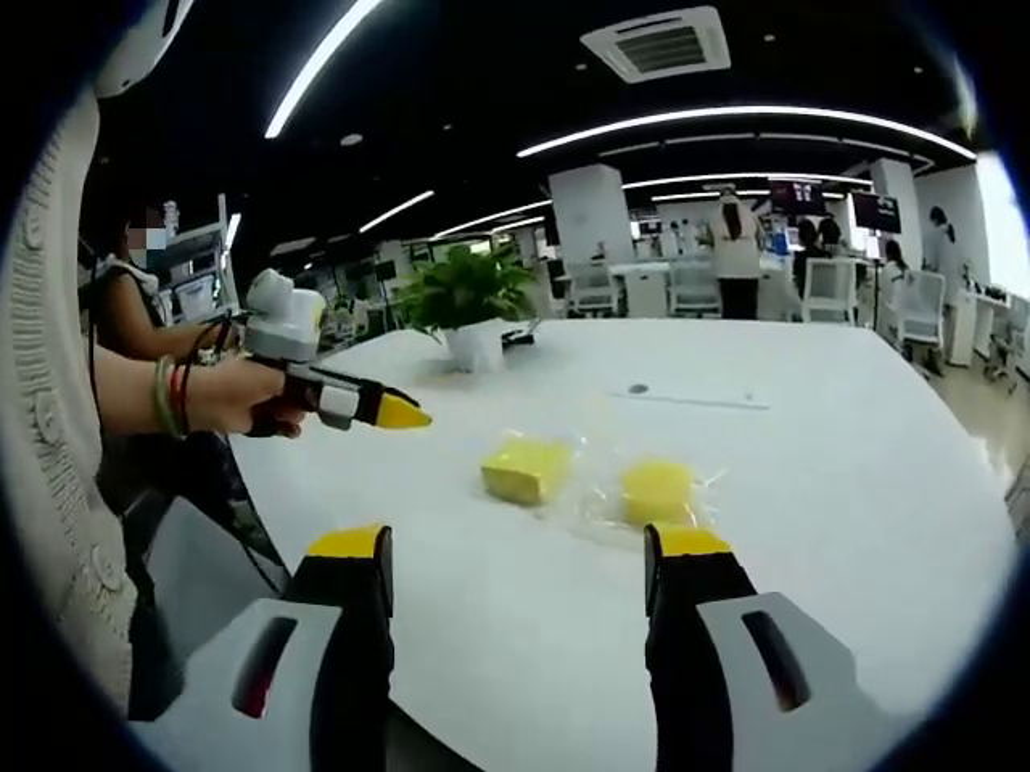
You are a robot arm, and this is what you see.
Input: Using screen coordinates where y increases downward, is the dy needed to move a cursor from the potted plant to the yellow silicone block at <527, 470> negative or positive?
Output: Positive
Input: Using a depth slice that isolates whichever of the potted plant and the yellow silicone block at <527, 470> is nearer, would the slice contain the yellow silicone block at <527, 470>?
Output: Yes
Input: If the potted plant and the yellow silicone block at <527, 470> swapped places, would the potted plant look smaller to the camera afterward?
Output: No
Input: If a horizontal line sweeps down the photo from its top edge, which would it touch first, the potted plant or the yellow silicone block at <527, 470>?
Output: The potted plant
